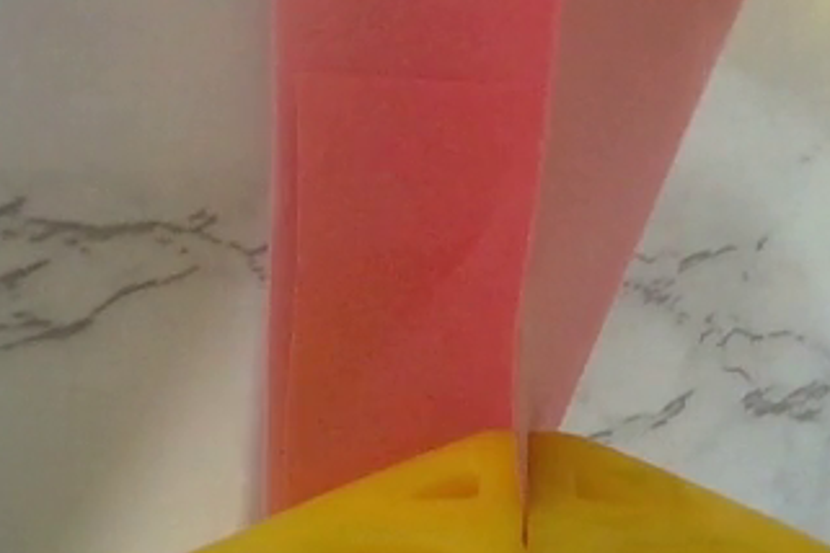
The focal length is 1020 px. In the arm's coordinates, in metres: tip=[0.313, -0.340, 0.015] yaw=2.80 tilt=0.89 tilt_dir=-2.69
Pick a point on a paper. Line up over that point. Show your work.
Paper: at (417, 24)
Where the gripper would land: (500, 481)
Error right in the picture: about -0.012 m
Error up in the picture: about 0.042 m
Picture right, in the arm's axes = (cos(yaw), sin(yaw)) = (cos(2.80), sin(2.80)) = (-0.942, 0.335)
Picture up, in the arm's axes = (-sin(yaw), cos(yaw)) = (-0.335, -0.942)
Move = error right * picture right + error up * picture up = -0.012 * (-0.942, 0.335) + 0.042 * (-0.335, -0.942) = (-0.003, -0.044) m
Target = tip + move = (0.313, -0.340) + (-0.003, -0.044) = (0.310, -0.384) m
Length of the move = sqrt((-0.003)^2 + (-0.044)^2) = 0.044 m
Already lined up (within 0.02 m)? 0.044 >= 0.02, so no
